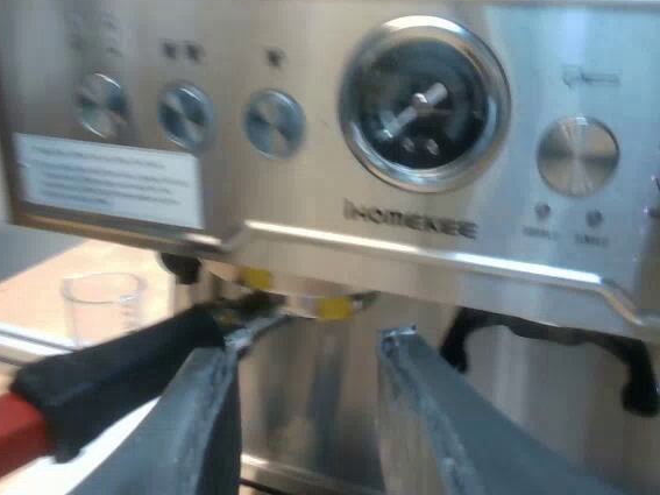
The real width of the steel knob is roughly 2 centimetres.
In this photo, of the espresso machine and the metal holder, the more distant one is the metal holder.
